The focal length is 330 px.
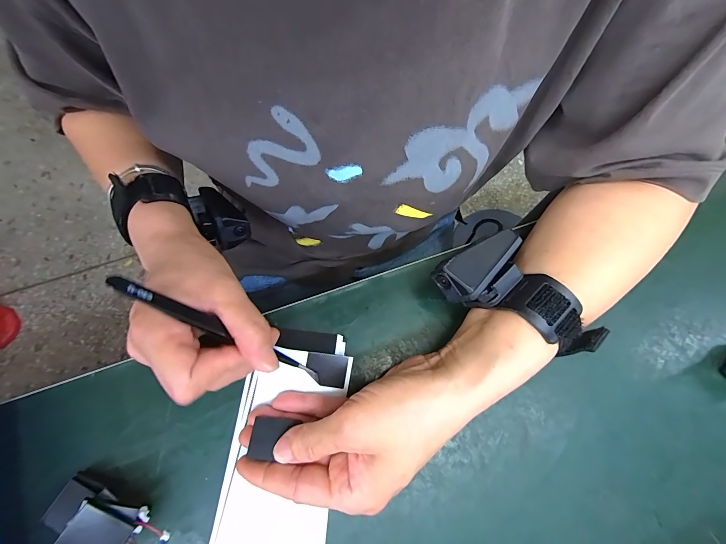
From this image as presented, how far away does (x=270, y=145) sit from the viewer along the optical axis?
0.23 m

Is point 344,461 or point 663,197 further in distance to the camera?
point 663,197

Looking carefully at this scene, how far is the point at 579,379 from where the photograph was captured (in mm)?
257

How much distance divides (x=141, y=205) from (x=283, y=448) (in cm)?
20.1

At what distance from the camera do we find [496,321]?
20.8 centimetres

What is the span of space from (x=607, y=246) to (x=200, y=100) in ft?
0.93

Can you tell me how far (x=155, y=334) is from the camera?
0.18 m

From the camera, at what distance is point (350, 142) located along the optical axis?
225mm

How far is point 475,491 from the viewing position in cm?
22.8

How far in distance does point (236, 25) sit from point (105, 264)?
1.12 meters

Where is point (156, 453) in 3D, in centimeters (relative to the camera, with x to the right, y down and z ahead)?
(-14.4, 12.7, 22.8)

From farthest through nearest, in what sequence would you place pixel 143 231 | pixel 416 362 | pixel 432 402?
1. pixel 143 231
2. pixel 416 362
3. pixel 432 402

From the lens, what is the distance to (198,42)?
18.0cm

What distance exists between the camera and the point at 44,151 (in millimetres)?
1149

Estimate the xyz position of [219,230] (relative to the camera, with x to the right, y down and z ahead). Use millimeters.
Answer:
(-123, -36, 281)

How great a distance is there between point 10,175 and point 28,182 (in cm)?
8.0

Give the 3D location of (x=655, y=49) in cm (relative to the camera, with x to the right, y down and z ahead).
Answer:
(16.4, -12.5, 18.4)

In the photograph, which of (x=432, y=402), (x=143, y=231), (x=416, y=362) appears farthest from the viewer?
(x=143, y=231)

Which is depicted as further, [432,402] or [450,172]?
[450,172]

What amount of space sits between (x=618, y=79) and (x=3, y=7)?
0.38 metres

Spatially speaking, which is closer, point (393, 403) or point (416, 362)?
point (393, 403)

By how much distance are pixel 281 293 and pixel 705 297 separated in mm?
422

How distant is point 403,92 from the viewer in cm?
19.8
